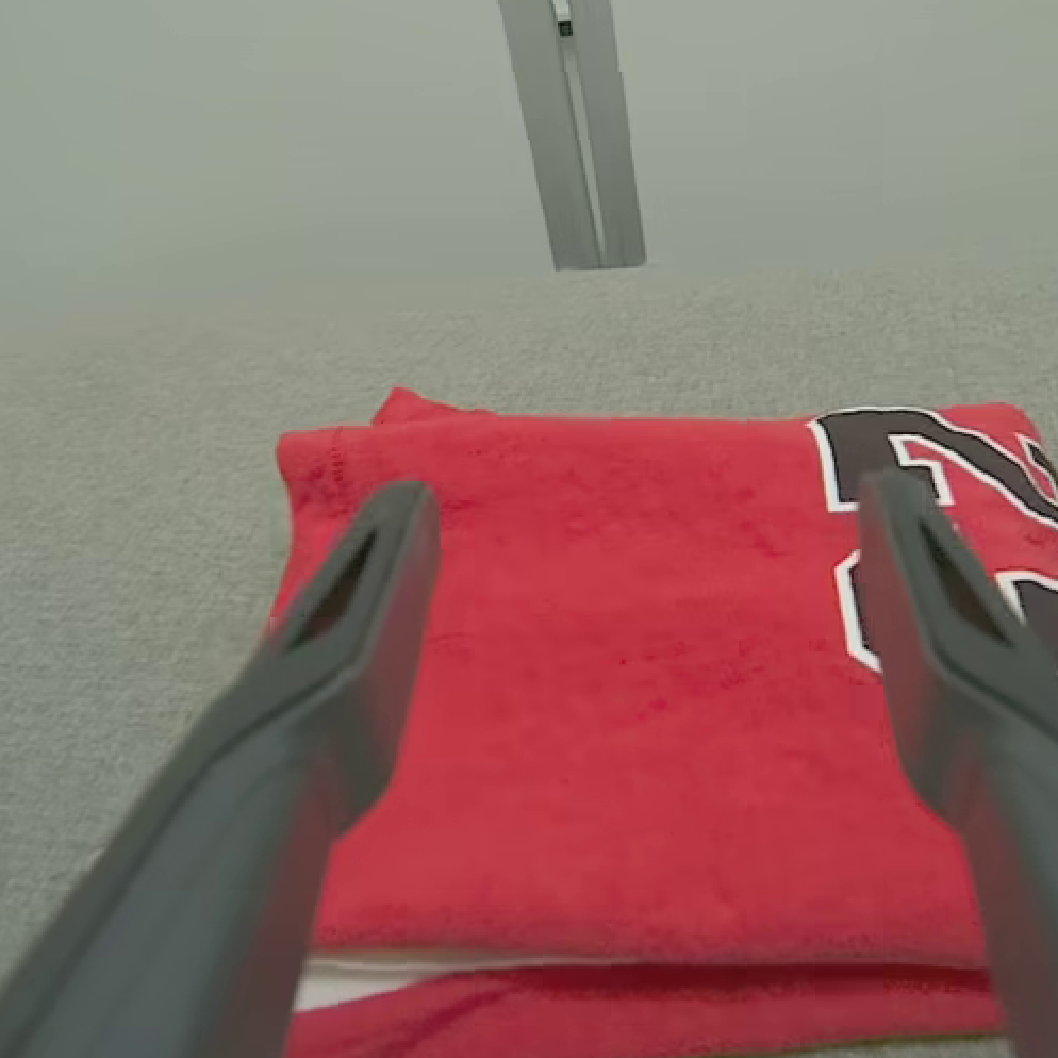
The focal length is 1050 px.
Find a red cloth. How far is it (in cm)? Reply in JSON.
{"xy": [654, 820], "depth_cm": 20.0}
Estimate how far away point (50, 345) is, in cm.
52.3
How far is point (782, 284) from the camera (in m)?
0.46
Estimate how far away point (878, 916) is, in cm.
18.1
